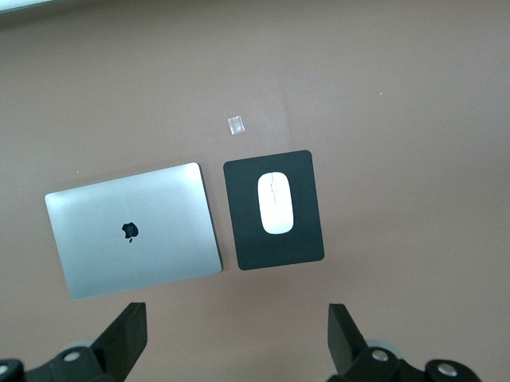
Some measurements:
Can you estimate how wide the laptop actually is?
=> 8.2 inches
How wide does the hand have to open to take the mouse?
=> 2.4 inches
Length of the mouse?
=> 4.4 inches
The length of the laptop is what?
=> 12.0 inches
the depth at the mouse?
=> 22.4 inches
